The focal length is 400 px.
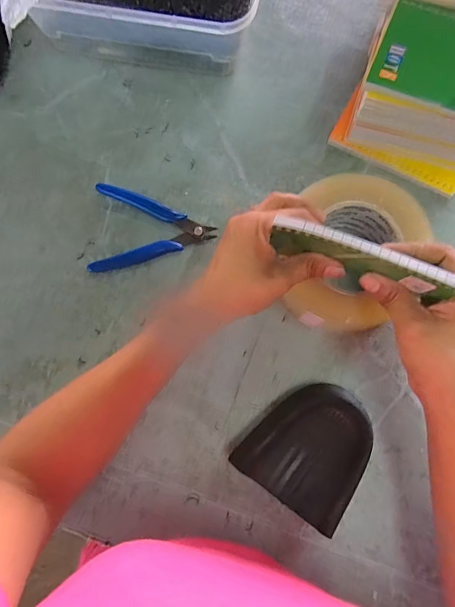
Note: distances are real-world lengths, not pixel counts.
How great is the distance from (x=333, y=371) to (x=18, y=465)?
10.54 inches

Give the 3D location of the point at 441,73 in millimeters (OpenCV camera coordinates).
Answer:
(165, -177, 317)

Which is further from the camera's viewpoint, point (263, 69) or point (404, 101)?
point (263, 69)

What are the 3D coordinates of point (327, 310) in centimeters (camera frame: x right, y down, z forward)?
(9.2, 0.7, 37.1)

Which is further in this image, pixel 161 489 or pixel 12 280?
pixel 12 280

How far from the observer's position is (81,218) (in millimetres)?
399

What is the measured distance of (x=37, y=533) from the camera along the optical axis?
0.267 meters

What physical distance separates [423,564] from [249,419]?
18.9 cm

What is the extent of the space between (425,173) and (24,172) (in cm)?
39.7

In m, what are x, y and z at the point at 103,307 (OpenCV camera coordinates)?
(-0.118, 0.005, 0.381)

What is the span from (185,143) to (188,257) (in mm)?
123

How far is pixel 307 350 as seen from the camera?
0.371 metres

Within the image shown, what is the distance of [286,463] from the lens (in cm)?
33.8

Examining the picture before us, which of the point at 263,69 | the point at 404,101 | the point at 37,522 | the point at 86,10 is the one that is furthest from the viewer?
the point at 263,69

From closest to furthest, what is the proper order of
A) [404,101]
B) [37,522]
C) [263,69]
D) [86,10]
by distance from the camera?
[37,522] < [404,101] < [86,10] < [263,69]

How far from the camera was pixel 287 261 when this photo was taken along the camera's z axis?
29.4cm

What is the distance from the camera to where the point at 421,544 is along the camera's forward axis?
336 millimetres

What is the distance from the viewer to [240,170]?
0.407m

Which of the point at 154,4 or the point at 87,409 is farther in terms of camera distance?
the point at 154,4

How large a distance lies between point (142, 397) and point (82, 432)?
5.0cm

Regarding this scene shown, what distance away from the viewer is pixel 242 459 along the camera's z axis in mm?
329

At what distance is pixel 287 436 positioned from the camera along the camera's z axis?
33.9cm

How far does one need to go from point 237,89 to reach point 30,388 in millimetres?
365
